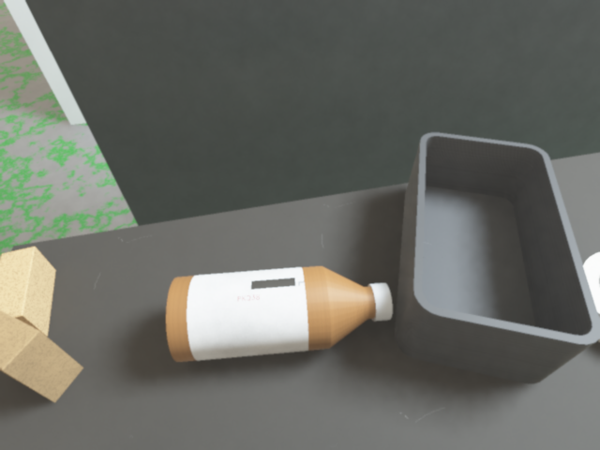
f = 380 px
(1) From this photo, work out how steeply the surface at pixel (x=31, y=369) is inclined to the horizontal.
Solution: 90°
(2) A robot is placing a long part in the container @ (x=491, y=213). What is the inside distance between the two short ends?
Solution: 8.1 in
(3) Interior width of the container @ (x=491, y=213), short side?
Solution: 4.4 in
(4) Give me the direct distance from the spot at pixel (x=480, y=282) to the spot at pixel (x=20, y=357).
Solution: 14.7 in
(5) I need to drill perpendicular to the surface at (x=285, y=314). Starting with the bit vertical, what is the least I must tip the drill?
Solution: 35°
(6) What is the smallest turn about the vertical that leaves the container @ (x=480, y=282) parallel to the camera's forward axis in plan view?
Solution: 14°
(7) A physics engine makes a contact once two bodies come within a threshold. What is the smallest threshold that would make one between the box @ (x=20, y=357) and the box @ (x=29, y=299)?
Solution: 0.3 in
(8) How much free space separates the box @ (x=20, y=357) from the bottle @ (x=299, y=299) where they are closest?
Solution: 3.3 in
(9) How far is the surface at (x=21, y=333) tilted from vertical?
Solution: 90°
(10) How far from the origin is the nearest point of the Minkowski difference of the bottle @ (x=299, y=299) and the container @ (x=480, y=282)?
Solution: 0.3 in
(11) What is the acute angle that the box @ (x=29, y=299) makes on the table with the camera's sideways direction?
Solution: 72°
